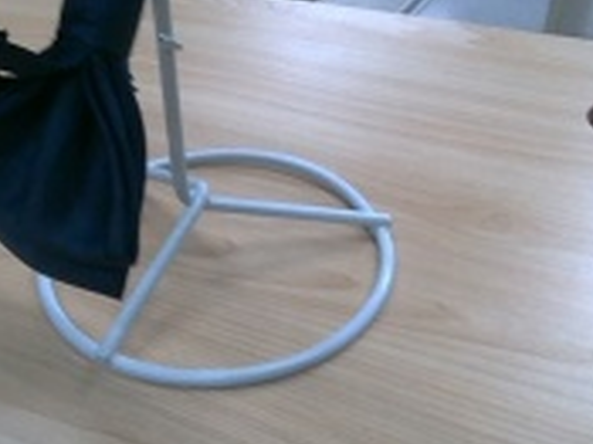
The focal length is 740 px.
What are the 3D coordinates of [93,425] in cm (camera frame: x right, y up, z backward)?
(-6.4, -6.4, -22.1)

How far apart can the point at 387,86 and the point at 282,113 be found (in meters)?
0.061

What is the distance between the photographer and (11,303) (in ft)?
0.865

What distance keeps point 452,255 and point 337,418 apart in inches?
3.55

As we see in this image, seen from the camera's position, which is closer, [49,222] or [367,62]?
[49,222]

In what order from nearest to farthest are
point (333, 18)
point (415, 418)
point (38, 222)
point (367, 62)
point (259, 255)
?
point (38, 222) → point (415, 418) → point (259, 255) → point (367, 62) → point (333, 18)

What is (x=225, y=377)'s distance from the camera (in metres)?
0.234

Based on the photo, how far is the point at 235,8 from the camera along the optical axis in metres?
0.484

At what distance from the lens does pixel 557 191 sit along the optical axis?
32.3 centimetres

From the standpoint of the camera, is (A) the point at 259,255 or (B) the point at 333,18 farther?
(B) the point at 333,18

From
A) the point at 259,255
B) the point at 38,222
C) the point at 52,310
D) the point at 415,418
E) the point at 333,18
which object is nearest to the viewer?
the point at 38,222

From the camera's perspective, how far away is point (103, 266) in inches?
6.74

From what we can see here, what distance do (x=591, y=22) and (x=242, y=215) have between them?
136.9 cm

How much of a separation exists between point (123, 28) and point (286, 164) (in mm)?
165

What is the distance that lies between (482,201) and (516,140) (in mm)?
53

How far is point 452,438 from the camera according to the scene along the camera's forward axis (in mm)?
223

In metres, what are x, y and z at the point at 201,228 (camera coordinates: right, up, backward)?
(-0.040, -0.003, -0.301)

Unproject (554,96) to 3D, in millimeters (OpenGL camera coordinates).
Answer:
(125, 61, -388)

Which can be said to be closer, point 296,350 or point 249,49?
point 296,350

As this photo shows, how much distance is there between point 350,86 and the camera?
1.304 feet

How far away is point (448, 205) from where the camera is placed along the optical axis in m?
0.315

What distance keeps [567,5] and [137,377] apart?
143.6cm

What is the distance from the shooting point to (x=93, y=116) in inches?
6.72
